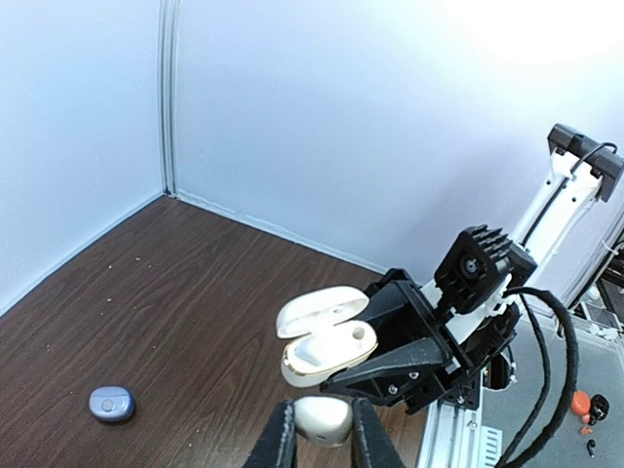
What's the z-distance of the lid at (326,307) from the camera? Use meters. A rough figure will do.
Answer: About 0.17 m.
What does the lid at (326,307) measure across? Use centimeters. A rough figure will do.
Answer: About 2 cm.
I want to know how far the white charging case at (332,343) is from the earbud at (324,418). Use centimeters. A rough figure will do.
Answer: About 8 cm.
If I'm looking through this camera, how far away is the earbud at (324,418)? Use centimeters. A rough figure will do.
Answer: About 8 cm.
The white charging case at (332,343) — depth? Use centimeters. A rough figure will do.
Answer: About 16 cm.
